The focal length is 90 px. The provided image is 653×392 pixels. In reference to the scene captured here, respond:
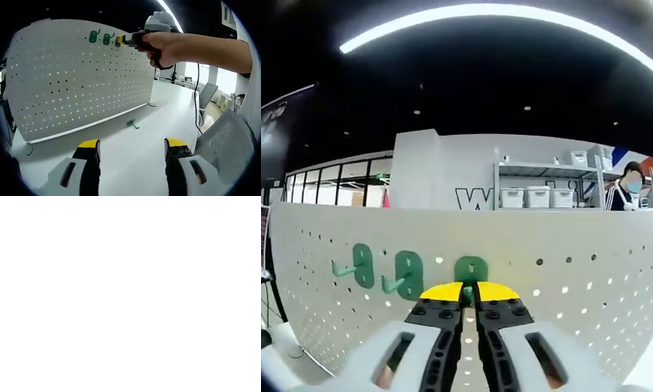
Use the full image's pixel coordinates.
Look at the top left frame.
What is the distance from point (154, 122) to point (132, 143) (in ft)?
0.526

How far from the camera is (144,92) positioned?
504 millimetres

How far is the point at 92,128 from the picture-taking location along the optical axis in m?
0.291

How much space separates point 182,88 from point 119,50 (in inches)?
59.50

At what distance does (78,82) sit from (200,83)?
560.9cm

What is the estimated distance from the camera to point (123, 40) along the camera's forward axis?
221mm

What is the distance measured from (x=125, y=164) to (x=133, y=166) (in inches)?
0.87

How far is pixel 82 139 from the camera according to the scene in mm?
228

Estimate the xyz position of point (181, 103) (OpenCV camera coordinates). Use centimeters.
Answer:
(41.8, 3.5, 63.2)

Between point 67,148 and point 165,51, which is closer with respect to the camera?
point 165,51

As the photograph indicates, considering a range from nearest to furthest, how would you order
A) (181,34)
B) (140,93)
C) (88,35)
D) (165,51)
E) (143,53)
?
(181,34)
(165,51)
(88,35)
(143,53)
(140,93)

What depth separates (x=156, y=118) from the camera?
1.332ft

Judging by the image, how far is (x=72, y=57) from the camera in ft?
0.596

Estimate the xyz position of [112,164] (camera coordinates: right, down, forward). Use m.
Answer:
(-0.048, 0.162, 0.171)

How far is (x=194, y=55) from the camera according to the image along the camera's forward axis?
0.100 metres

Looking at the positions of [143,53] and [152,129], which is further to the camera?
[143,53]

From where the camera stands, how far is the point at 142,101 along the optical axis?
51.2cm

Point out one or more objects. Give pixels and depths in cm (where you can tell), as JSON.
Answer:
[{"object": "spare green hook", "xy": [131, 123], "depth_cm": 34.5}, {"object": "mesh chair", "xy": [222, 138]}, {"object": "white table", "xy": [163, 106], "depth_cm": 55.4}]
